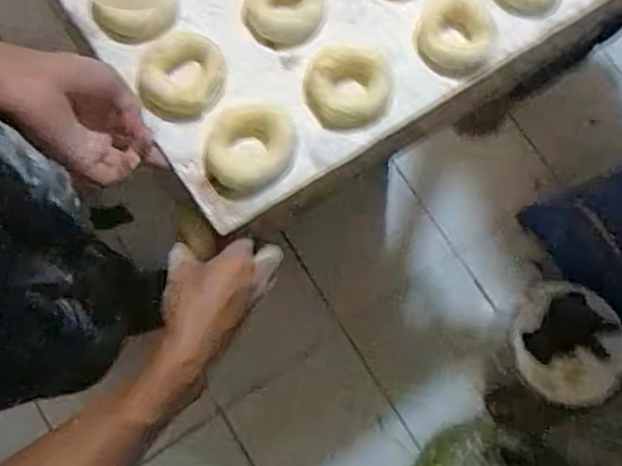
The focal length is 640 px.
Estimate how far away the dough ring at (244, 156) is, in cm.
51.4
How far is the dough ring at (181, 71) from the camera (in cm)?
53.3
